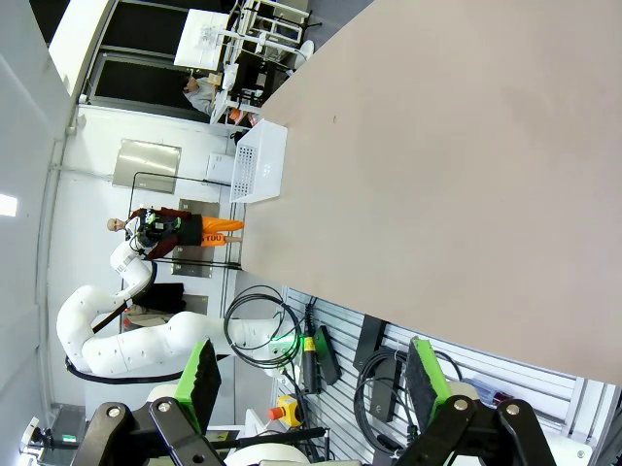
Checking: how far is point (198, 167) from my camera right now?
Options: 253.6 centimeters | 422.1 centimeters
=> 422.1 centimeters
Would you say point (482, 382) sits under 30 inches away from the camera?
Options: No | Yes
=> Yes
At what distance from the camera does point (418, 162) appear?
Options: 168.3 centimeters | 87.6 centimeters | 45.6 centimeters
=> 45.6 centimeters
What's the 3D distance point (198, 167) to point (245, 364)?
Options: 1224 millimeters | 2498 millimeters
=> 2498 millimeters
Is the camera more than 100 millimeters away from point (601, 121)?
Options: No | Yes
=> Yes
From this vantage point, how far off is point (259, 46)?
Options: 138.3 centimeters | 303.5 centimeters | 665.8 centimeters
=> 303.5 centimeters
